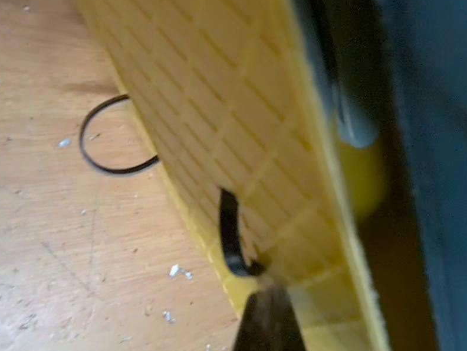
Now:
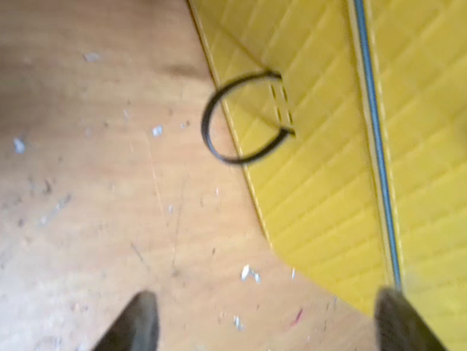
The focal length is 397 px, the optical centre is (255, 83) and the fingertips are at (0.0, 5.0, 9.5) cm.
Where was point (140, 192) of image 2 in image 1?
[50, 198]
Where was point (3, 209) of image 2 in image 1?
out of view
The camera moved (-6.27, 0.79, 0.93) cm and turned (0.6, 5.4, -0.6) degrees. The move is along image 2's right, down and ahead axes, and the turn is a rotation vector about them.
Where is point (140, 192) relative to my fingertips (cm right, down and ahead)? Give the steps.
Same point in image 1: (50, 198)
Lens distortion: small
Without the rotation = (50, 198) rotated by (-0.6, -5.4, 0.6) degrees = (-2, 207)
Disparity in x = -2 - 140 = -142 px
Pixels from centre = -2 - 255 = -257 px
Depth = (focal length * move right - pixels from centre * move ahead) / disparity = (397 * (-6.27) - (-257) * 0.93) / (-142) = (-2489.19 - (-239.01)) / (-142) = -2250.18 / (-142) = 15.8 cm
Right of the camera: about -4.6 cm
Down from the camera: about 4.1 cm
From the fingertips = (right, down, depth) - fingertips = (-4.6, 4.1, 15.8) - (0.0, 5.0, 9.5) = (-4.6, -0.9, 6.3) cm
Between the fingers? no
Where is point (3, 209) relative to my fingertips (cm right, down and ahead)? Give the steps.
Same point in image 1: out of view, so can't triangulate
Depth by eye: about 12.3 cm
Right of the camera: about -7.8 cm
Down from the camera: about 3.7 cm
From the fingertips = (right, down, depth) - fingertips = (-7.8, 3.7, 12.3) - (0.0, 5.0, 9.5) = (-7.8, -1.3, 2.8) cm
Between the fingers? no
